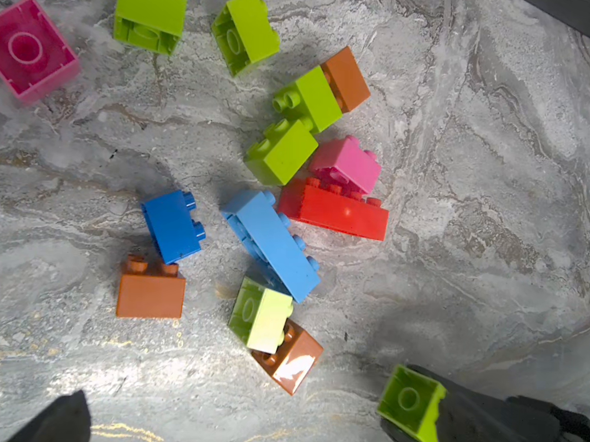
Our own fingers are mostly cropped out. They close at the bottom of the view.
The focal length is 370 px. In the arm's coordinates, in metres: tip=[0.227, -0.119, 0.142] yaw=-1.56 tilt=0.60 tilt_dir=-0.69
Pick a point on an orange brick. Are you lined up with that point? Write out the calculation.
Orange brick: pixel (153, 284)
Spot straight below the gripper: (179, 310)
Error right in the image ≈ -0.013 m
Error up in the image ≈ 0.013 m
Image right, in the arm's axes = (cos(yaw), sin(yaw)) = (cos(-1.56), sin(-1.56)) = (0.011, -1.000)
Image up, in the arm's axes = (-sin(yaw), cos(yaw)) = (1.000, 0.011)
Move = error right × image right + error up × image up = -0.013 × (0.011, -1.000) + 0.013 × (1.000, 0.011) = (0.013, 0.013) m
Goal = tip + move = (0.227, -0.119) + (0.013, 0.013) = (0.240, -0.106) m
Length of the move = √(0.013² + 0.013²) = 0.018 m
Lined up (within 0.02 m)? 0.018 < 0.02, so yes
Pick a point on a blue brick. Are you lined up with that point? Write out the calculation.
Blue brick: pixel (179, 235)
Spot straight below the gripper: (179, 310)
Error right in the image ≈ -0.001 m
Error up in the image ≈ 0.035 m
Image right, in the arm's axes = (cos(yaw), sin(yaw)) = (cos(-1.56), sin(-1.56)) = (0.011, -1.000)
Image up, in the arm's axes = (-sin(yaw), cos(yaw)) = (1.000, 0.011)
Move = error right × image right + error up × image up = -0.001 × (0.011, -1.000) + 0.035 × (1.000, 0.011) = (0.035, 0.001) m
Goal = tip + move = (0.227, -0.119) + (0.035, 0.001) = (0.262, -0.118) m
Length of the move = √(0.035² + 0.001²) = 0.035 m
Lined up (within 0.02 m)? 0.035 ≥ 0.02, so no
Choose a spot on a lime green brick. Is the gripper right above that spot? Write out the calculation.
Lime green brick: pixel (149, 9)
Spot straight below the gripper: (179, 310)
Error right in the image ≈ -0.014 m
Error up in the image ≈ 0.138 m
Image right, in the arm's axes = (cos(yaw), sin(yaw)) = (cos(-1.56), sin(-1.56)) = (0.011, -1.000)
Image up, in the arm's axes = (-sin(yaw), cos(yaw)) = (1.000, 0.011)
Move = error right × image right + error up × image up = -0.014 × (0.011, -1.000) + 0.138 × (1.000, 0.011) = (0.138, 0.016) m
Goal = tip + move = (0.227, -0.119) + (0.138, 0.016) = (0.365, -0.103) m
Length of the move = √(0.138² + 0.016²) = 0.139 m
Lined up (within 0.02 m)? 0.139 ≥ 0.02, so no
